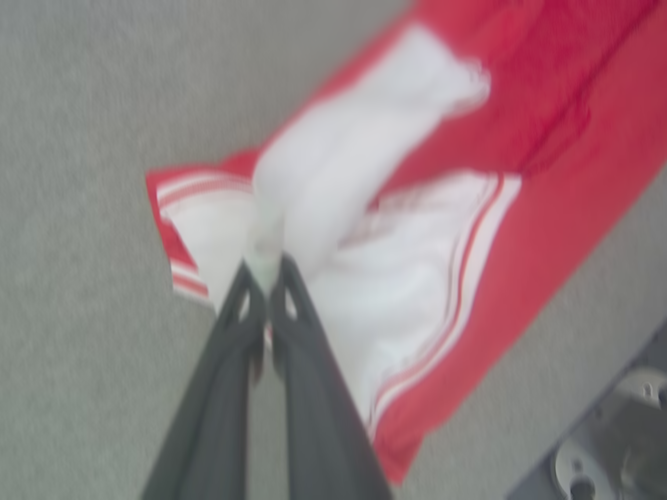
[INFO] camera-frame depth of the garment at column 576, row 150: 240 mm
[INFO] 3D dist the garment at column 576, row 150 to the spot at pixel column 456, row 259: 103 mm
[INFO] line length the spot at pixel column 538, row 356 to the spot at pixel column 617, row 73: 180 mm
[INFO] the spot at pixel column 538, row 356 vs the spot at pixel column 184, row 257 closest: the spot at pixel column 184, row 257
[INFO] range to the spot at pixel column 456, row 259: 218 mm
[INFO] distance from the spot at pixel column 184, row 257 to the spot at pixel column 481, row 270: 168 mm
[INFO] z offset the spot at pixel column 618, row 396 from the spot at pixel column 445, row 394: 253 mm
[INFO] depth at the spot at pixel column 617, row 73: 247 mm
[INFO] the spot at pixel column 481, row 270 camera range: 225 mm
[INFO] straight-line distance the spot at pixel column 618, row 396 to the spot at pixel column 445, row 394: 378 mm
